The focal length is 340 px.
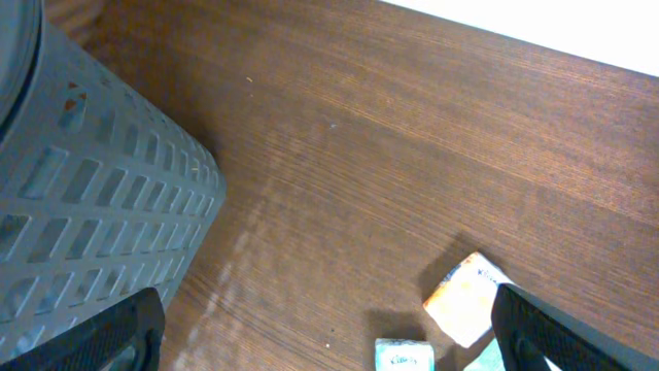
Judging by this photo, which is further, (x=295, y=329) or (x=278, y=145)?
(x=278, y=145)

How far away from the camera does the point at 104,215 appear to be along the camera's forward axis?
0.618 ft

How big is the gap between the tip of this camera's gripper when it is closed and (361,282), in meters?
0.273

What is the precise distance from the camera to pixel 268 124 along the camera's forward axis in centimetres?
41.2

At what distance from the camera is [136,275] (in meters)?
0.258

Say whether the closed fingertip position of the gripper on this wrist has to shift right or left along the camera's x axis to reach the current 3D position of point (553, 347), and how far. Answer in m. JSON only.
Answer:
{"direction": "right", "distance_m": 0.049}

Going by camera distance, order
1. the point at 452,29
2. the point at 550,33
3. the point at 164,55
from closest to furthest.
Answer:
the point at 550,33 → the point at 452,29 → the point at 164,55

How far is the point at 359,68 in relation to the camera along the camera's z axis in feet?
1.330

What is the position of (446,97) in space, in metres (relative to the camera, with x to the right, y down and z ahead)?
(0.133, -0.102, 0.381)

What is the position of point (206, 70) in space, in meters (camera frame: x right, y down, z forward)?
(-0.164, -0.154, 0.443)

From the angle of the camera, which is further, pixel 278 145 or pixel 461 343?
pixel 278 145

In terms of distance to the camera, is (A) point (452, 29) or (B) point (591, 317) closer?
(B) point (591, 317)

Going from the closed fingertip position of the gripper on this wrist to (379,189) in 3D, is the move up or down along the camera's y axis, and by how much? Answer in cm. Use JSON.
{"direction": "up", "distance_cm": 3.1}

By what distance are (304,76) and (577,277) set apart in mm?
367

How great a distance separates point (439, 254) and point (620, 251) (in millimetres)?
171

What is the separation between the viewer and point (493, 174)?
1.167 feet

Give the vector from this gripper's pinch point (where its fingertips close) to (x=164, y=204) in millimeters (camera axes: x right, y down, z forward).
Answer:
(-125, -20, 158)

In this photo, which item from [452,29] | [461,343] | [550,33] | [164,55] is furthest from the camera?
[164,55]

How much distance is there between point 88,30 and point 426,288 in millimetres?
590

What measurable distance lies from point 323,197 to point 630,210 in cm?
31.0

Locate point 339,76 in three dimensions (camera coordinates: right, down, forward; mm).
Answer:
(12, -134, 408)

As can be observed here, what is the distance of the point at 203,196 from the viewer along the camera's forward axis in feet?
1.061

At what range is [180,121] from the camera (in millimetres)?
436

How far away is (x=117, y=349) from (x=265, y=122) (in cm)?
35.9

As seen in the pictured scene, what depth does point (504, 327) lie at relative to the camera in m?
0.089

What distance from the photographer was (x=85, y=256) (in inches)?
7.45

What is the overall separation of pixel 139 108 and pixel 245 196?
216 millimetres
